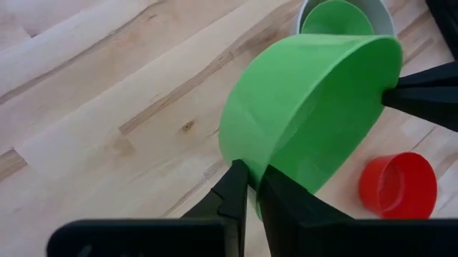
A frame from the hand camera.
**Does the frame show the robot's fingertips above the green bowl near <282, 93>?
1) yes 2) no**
2)

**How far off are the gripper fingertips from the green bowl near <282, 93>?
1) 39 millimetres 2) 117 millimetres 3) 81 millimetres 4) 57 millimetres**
1)

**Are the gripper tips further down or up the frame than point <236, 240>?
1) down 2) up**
2)

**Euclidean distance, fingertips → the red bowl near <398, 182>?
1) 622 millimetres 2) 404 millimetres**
2)

